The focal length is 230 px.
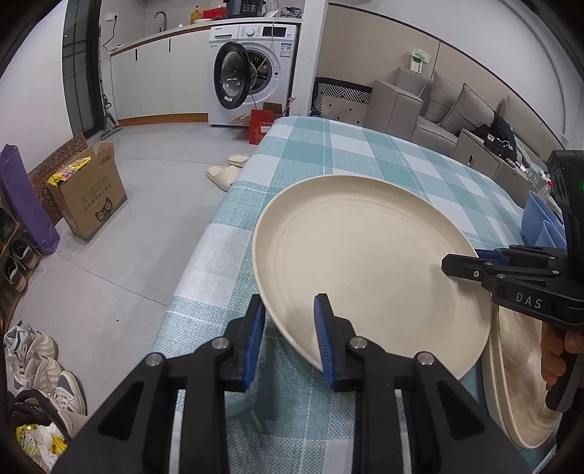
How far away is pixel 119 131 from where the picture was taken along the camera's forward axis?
1.53 m

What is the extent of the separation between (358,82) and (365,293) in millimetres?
2114

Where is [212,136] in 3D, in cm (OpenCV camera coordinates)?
(-54.8, -75.3, 139.4)

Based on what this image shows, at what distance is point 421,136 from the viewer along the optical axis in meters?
1.14

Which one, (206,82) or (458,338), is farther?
(206,82)

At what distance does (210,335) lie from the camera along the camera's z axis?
12.6 cm

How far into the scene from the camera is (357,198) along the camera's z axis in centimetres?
21.0

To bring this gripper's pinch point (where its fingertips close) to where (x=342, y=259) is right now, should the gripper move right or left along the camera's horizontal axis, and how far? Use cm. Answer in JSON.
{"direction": "right", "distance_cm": 4.1}

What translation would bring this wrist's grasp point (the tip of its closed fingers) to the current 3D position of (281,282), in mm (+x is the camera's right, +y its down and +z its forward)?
(-5, -8, 14)

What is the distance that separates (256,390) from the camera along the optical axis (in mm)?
107

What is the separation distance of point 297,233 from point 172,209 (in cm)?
86.8

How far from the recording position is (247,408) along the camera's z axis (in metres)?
0.10

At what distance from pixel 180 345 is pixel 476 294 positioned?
9.07 inches

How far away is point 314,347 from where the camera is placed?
0.12 meters

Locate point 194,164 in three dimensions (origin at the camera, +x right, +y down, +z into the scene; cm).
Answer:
(-53.3, -43.1, 111.6)

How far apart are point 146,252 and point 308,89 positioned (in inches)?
55.42

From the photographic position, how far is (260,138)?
129.7cm

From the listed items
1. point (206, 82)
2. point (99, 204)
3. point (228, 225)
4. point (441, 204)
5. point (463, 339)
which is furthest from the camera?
point (206, 82)

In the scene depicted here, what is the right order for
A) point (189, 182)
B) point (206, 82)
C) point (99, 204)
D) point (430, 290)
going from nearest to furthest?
point (430, 290) < point (99, 204) < point (189, 182) < point (206, 82)

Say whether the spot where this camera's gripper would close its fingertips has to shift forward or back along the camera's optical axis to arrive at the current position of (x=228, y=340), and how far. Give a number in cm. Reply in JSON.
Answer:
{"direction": "back", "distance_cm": 5.4}

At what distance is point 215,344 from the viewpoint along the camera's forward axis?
0.07 metres

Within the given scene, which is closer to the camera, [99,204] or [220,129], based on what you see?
[99,204]

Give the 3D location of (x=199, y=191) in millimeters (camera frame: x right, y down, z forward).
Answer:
(-421, -233, 961)

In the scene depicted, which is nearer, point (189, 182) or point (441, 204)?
point (441, 204)

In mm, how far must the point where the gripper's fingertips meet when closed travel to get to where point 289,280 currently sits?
20

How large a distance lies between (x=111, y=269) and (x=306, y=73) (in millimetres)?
1566

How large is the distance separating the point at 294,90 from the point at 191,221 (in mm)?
1164
